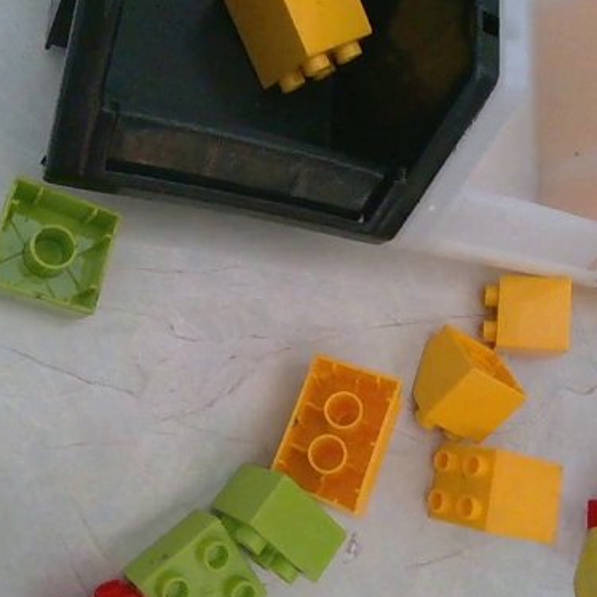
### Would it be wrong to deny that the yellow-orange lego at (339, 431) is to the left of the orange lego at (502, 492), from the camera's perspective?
yes

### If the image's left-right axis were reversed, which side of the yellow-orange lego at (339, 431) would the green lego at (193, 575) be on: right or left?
right

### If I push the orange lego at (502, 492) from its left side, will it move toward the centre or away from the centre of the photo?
away from the centre

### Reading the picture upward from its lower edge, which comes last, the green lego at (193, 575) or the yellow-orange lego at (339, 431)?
the yellow-orange lego

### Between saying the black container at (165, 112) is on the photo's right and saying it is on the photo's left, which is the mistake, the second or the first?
the first

